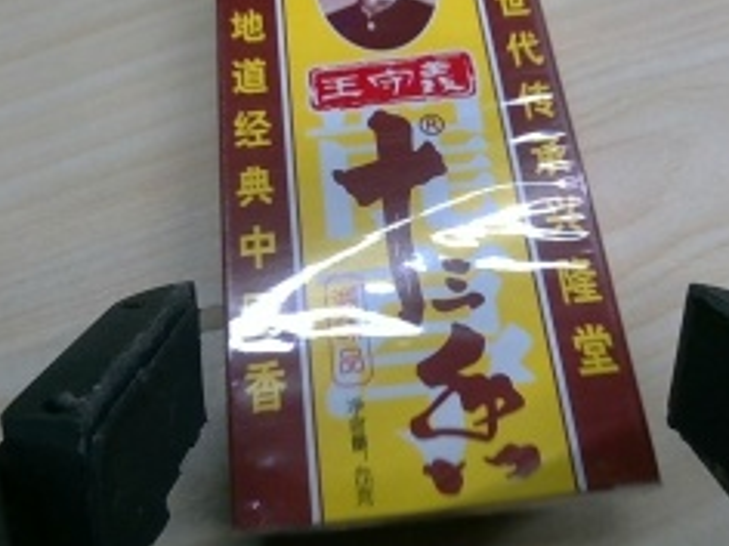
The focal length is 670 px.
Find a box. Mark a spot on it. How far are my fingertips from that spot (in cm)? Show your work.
Where the fingertips would meet: pixel (437, 328), depth ≈ 11.4 cm
Box: pixel (437, 396), depth ≈ 9.6 cm
Forward = object depth − fingertip depth = 9.6 − 11.4 = -1.8 cm
Right of the fingertips ≈ -0.1 cm
Down from the fingertips ≈ 0.9 cm
Straight-line distance = √(forward² + right² + down²) = √((-1.8)² + (-0.1)² + 0.9²) = 2.0 cm
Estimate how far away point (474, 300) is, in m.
0.100
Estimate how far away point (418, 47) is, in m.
0.116
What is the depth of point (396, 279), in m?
0.102
